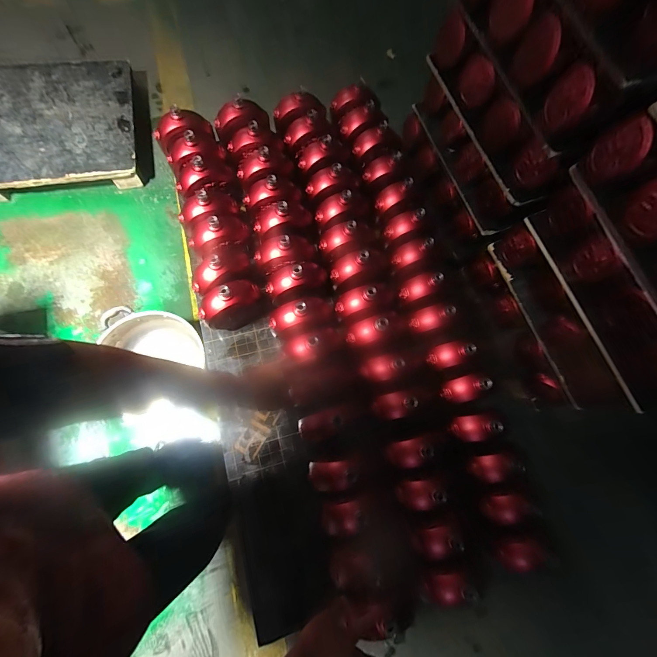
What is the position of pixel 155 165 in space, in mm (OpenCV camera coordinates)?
(-731, -687, 1329)

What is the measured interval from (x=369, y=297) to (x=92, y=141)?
130.7 cm

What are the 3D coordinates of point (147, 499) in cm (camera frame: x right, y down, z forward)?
(-58.4, 55.3, 101.9)

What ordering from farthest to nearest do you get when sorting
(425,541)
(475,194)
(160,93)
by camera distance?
1. (160,93)
2. (475,194)
3. (425,541)

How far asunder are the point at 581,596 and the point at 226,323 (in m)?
1.431

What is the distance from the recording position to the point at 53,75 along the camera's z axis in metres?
1.268

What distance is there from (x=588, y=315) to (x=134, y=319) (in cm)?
133.6

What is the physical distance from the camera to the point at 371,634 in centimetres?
53.9

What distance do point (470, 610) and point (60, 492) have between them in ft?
4.705

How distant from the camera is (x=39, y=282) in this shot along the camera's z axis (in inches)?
46.46

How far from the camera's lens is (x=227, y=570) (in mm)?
1009

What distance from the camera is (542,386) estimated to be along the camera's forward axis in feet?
3.576

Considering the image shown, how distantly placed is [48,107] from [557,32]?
170.5cm

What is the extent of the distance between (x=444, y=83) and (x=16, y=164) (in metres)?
1.543

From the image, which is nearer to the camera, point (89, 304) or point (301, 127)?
point (301, 127)

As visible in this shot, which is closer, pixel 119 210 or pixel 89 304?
pixel 89 304

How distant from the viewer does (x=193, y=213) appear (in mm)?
717

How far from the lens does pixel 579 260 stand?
2.769ft

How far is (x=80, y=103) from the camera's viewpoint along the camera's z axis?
1.255 metres

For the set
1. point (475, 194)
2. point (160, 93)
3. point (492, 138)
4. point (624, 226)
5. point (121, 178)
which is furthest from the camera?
point (160, 93)

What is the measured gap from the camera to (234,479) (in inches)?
26.92

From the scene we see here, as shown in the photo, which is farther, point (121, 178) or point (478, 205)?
point (121, 178)

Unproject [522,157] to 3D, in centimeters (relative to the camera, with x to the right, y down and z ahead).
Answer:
(54.3, -47.9, 88.0)
